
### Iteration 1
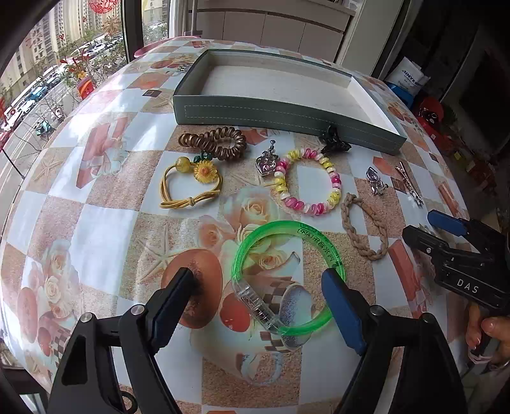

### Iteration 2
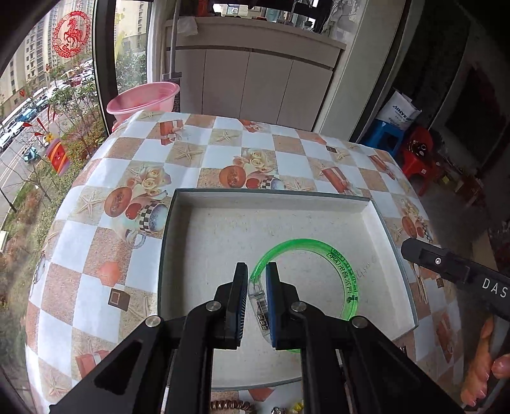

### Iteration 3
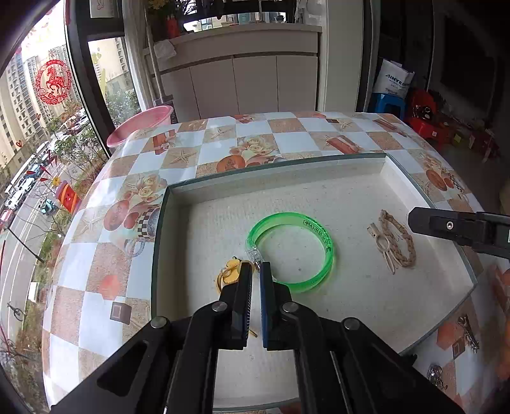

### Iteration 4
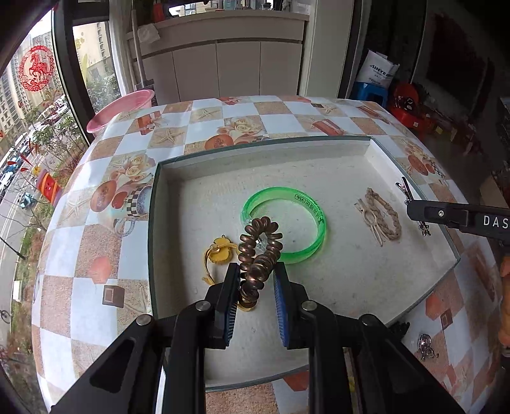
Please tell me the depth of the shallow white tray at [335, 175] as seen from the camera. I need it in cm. 22.8 centimeters
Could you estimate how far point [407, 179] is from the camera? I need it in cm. 19.6 centimeters
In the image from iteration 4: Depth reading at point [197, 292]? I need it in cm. 14.7 centimeters
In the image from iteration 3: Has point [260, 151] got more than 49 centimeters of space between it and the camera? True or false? false
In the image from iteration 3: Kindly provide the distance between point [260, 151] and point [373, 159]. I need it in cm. 16.8 centimeters
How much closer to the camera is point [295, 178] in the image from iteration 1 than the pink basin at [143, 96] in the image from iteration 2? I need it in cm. 64.4 centimeters
